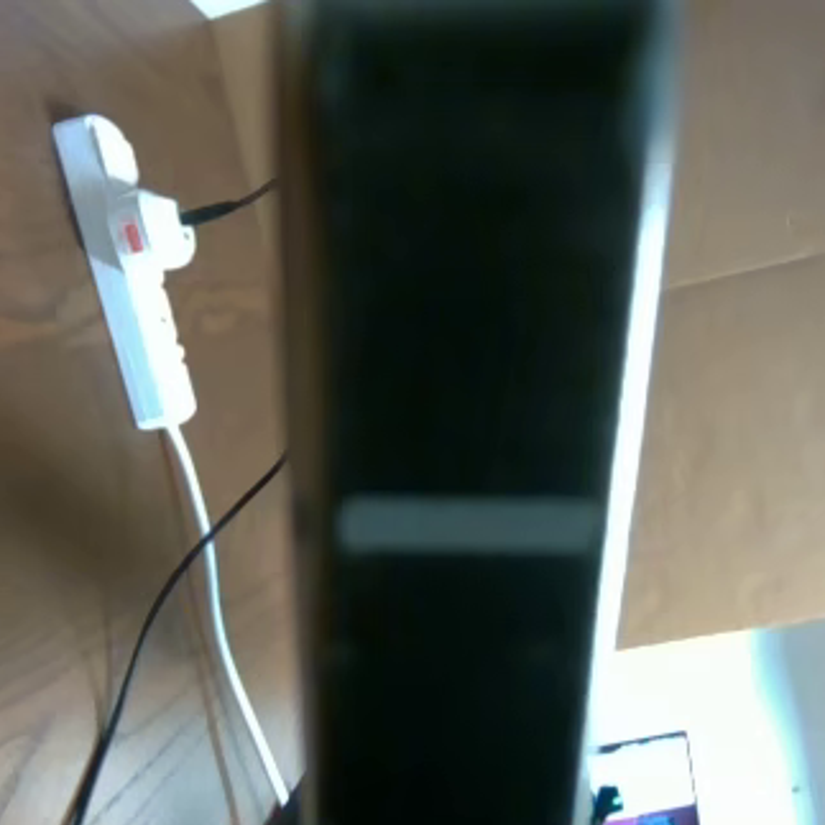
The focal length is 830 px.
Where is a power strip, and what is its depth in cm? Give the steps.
Position in the image: (136, 238)
Endpoints: (102, 118), (190, 417)
Size in the image = √((190 − 102)² + (417 − 118)²) = 312 px
Physical size ≈ 20.3 cm
Distance = focal length × physical size ÷ size in the image = 830 × 20.3 ÷ 312 = 54.0 cm
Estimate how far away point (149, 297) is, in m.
0.558
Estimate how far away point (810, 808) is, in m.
3.015
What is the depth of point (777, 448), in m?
0.920
